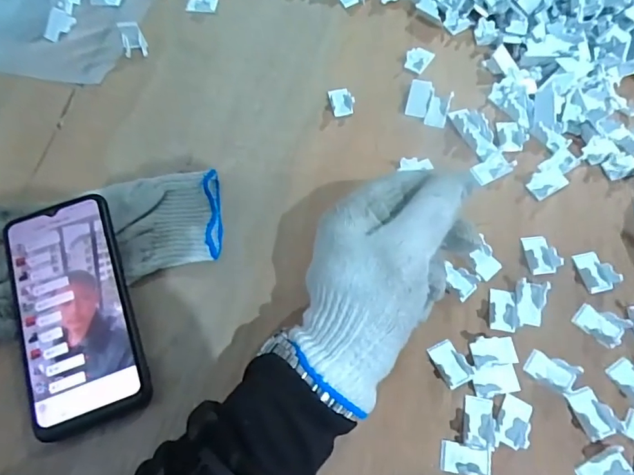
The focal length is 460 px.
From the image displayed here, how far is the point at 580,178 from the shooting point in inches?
14.57

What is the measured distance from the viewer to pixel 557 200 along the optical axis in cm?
36.4

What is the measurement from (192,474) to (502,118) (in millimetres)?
356

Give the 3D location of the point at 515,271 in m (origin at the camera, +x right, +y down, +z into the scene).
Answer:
(0.146, 0.025, 0.342)

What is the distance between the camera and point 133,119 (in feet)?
1.361

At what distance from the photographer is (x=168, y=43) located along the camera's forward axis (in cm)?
45.4

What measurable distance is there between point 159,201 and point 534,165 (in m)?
0.304

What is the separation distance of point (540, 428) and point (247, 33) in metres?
0.416

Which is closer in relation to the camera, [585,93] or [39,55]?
[585,93]

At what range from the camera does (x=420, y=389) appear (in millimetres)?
310

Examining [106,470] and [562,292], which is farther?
[562,292]

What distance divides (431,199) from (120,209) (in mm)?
239

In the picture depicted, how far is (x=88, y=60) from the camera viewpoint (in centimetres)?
44.9

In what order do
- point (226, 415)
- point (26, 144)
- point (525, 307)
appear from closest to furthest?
point (226, 415), point (525, 307), point (26, 144)

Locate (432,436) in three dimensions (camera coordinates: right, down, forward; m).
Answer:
(0.074, 0.128, 0.298)

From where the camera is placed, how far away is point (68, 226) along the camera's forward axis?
1.140 ft

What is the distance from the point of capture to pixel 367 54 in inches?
17.08

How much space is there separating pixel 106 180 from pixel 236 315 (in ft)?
0.544

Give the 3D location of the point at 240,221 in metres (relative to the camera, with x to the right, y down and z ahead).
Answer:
(-0.060, -0.013, 0.364)

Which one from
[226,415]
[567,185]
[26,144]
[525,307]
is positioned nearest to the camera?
[226,415]

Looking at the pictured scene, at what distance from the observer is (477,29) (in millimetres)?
433

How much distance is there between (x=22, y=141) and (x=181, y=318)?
0.752 feet

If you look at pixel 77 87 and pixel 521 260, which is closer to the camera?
pixel 521 260
